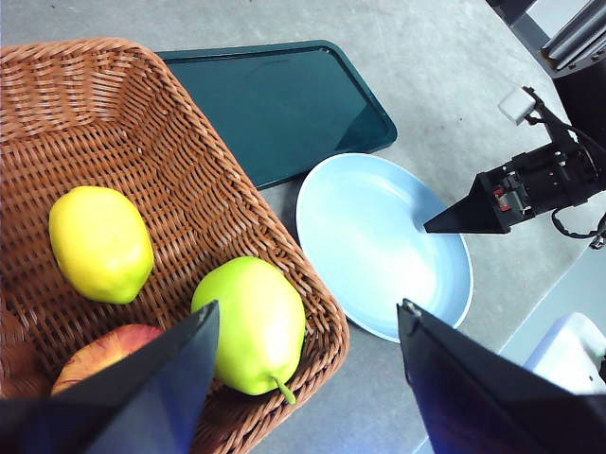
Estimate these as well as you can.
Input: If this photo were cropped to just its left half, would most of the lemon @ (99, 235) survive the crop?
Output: yes
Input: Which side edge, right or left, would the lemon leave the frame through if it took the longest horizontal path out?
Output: right
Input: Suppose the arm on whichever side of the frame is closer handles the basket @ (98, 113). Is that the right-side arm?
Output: no
